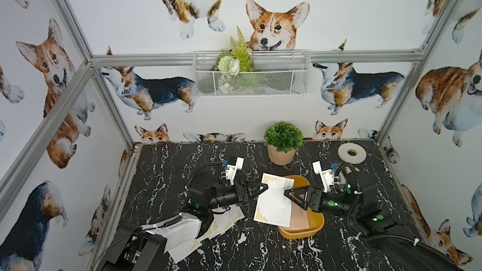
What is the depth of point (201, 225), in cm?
67.6
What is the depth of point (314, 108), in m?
1.144
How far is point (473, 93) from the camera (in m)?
0.783
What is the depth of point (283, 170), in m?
1.145
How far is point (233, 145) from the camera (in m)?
1.235
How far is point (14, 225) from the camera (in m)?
0.622
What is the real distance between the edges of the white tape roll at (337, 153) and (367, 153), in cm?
13.0
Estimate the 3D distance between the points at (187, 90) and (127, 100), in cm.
25.6
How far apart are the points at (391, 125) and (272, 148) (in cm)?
56.3
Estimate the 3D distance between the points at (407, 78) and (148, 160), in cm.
113.0
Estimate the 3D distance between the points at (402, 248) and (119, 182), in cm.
107.6
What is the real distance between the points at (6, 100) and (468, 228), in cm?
129.6
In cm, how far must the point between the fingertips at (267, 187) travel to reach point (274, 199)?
3.9
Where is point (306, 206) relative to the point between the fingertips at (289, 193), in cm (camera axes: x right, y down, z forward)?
2.8, 2.5, -8.9
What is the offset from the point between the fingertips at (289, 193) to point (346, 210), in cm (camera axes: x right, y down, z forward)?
12.8, 3.2, -10.2
